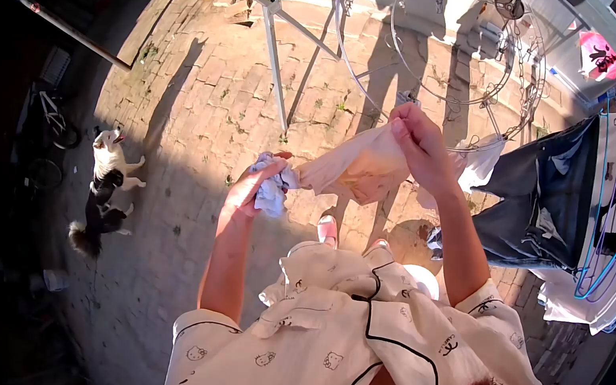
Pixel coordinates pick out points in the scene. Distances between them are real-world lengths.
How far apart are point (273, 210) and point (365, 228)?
104.2cm

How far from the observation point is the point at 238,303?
1.185ft

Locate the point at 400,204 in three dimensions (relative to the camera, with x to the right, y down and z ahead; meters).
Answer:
(0.508, 0.067, 1.282)

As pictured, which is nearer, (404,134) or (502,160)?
(404,134)

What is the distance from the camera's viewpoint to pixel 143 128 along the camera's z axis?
1.693m

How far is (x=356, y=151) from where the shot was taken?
30.2 cm

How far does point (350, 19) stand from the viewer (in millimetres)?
1389

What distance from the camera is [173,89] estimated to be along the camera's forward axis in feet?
5.499

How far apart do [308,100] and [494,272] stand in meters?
1.560

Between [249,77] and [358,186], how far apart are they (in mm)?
1443

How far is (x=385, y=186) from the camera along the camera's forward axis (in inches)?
15.24

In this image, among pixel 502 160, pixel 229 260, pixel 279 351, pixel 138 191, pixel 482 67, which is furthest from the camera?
pixel 138 191

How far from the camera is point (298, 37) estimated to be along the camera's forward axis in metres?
1.477

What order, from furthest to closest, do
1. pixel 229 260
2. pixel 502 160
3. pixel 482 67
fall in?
pixel 482 67 > pixel 502 160 > pixel 229 260

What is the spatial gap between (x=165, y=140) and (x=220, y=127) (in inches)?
20.77

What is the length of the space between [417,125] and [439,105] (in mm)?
1333

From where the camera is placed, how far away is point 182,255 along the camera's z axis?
146.3 centimetres

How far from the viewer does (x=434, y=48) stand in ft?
4.200

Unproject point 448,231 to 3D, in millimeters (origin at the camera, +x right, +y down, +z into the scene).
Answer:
(180, 52, 273)

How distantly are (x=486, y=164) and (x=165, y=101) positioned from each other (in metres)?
2.142

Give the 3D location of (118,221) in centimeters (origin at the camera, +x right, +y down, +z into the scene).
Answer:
(-156.2, 25.5, 155.9)

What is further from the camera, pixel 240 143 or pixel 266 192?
pixel 240 143

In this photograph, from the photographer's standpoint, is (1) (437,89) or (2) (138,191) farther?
(2) (138,191)
